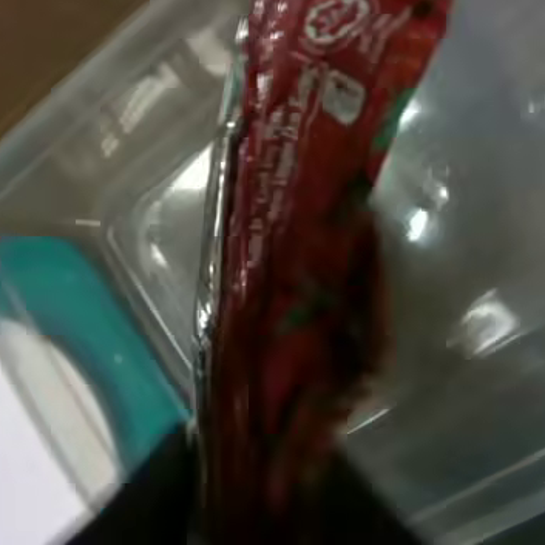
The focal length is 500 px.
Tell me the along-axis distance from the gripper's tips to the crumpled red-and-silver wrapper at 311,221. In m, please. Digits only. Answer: 0.009
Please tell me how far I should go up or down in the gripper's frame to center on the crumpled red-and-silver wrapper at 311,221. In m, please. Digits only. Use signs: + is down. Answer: -0.042
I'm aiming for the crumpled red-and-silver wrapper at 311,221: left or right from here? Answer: right
